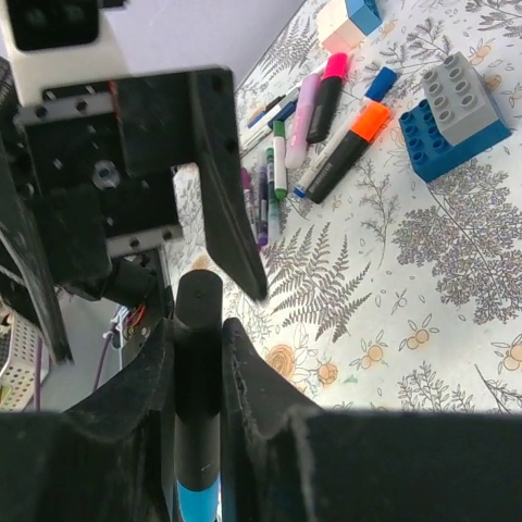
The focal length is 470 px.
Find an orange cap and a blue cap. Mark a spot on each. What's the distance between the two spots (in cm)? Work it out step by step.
Orange cap: pixel (374, 116), depth ≈ 42.8 cm
Blue cap: pixel (384, 81), depth ≈ 44.0 cm
Offset across the image ≈ 4.0 cm
Depth offset = 44.0 − 42.8 = 1.2 cm
Total distance = √(offset across the image² + depth offset²) = √(4.0² + 1.2²) = 4.2 cm
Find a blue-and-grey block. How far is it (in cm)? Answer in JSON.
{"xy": [435, 157], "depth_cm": 34.4}
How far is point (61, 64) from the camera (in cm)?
23.3
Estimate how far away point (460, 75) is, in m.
0.328
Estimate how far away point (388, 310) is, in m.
0.347
